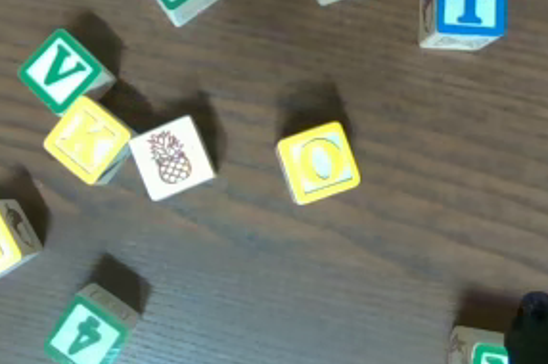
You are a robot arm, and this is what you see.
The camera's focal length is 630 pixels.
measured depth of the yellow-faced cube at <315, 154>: 275 mm.
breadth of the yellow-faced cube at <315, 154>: 31 mm.
